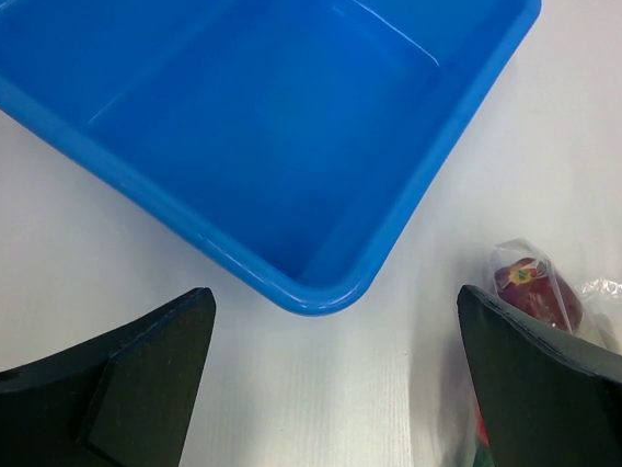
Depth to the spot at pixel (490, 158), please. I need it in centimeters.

47.3

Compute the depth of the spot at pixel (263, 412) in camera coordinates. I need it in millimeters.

353

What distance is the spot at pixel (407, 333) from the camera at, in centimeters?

39.5

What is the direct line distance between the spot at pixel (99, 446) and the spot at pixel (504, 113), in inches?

20.8

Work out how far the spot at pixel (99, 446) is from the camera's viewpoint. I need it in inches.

3.2

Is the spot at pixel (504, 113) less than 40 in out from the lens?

yes

